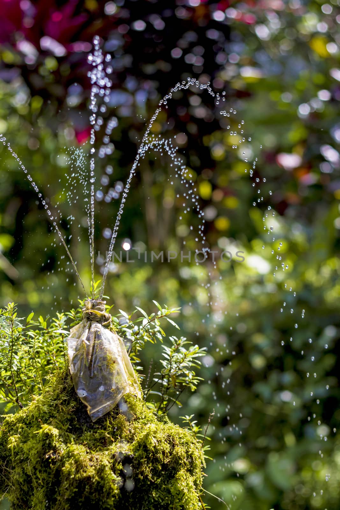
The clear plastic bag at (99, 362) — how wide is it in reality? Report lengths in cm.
8.1
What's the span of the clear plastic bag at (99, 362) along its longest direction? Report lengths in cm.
15.0
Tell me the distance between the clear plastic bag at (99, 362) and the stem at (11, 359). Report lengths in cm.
13.8
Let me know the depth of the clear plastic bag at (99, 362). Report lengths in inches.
35.7
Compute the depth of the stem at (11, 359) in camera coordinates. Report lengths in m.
0.954
